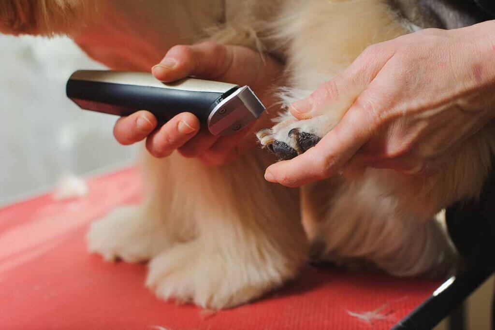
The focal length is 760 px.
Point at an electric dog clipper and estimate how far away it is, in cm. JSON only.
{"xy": [166, 98], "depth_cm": 51.8}
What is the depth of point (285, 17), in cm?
56.6
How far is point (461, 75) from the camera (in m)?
0.470
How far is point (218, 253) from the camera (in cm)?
62.0
